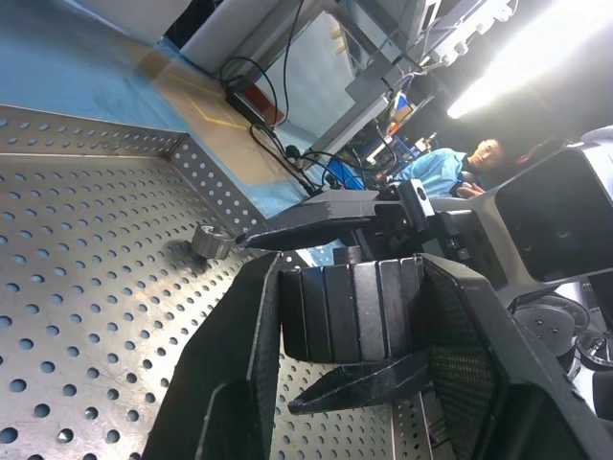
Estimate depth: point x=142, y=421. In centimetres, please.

18.5

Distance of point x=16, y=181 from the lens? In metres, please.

0.230

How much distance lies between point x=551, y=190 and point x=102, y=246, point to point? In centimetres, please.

25.3

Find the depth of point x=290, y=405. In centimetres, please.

9.8

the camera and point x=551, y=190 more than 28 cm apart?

no

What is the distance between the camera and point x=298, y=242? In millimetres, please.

139

